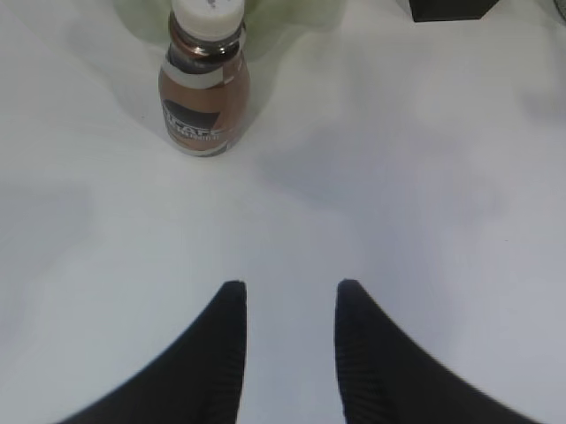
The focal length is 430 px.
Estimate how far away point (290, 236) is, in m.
0.344
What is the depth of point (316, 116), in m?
0.370
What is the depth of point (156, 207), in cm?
33.0
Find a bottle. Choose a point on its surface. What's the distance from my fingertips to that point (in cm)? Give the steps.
Where the fingertips would meet: at (291, 311), depth: about 12.0 cm
Bottle: at (203, 77), depth: about 23.4 cm
Forward = object depth - fingertip depth = 23.4 - 12.0 = 11.4 cm
Right of the fingertips: about -4.5 cm
Down from the fingertips: about -9.6 cm
Total distance = sqrt(forward^2 + right^2 + down^2) = sqrt(11.4^2 + (-4.5)^2 + (-9.6)^2) = 15.6 cm
